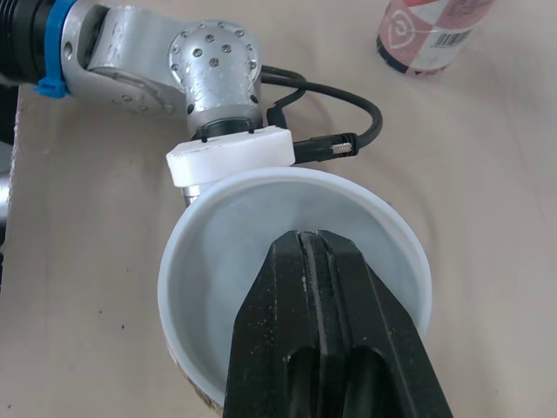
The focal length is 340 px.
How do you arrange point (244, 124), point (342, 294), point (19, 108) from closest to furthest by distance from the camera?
point (342, 294) < point (244, 124) < point (19, 108)

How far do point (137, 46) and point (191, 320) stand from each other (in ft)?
0.523

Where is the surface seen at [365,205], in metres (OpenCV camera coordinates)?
(0.022, -0.002, 0.089)

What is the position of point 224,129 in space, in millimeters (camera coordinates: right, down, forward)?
(-28, -41, 171)

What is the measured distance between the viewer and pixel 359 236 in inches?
3.76

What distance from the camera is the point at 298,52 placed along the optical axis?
257 mm

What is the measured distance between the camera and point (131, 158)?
23.1 centimetres

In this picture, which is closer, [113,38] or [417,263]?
[417,263]

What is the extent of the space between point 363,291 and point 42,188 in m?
0.237

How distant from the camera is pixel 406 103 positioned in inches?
9.78

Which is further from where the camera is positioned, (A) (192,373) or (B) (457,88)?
(B) (457,88)

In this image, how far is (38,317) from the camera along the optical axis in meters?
0.201

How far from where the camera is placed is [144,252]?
0.701 ft

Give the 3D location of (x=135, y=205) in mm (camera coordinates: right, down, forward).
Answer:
(-95, -4, 222)

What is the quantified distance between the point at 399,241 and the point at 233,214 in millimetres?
46

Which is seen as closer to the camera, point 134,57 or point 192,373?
point 192,373

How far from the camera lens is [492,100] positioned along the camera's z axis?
9.93 inches

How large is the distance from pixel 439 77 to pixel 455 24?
4.5 centimetres

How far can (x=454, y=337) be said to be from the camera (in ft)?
0.674

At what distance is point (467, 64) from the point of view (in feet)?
0.853

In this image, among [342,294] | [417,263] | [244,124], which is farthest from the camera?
[244,124]

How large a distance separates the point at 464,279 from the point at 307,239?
0.177 m

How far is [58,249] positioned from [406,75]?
272 millimetres
